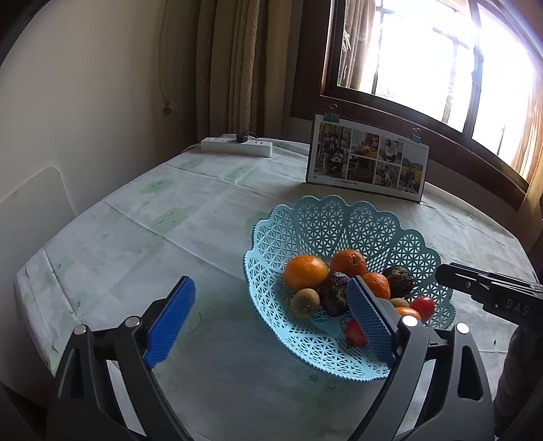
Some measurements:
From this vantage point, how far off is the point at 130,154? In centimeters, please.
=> 59.6cm.
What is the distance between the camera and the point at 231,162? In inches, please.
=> 18.2in.
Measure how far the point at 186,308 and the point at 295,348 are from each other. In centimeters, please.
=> 8.1cm.
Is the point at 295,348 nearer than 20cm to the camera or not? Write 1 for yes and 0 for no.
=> 1
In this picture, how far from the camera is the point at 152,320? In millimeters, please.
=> 69mm.
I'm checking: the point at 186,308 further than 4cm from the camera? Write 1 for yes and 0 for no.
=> 1
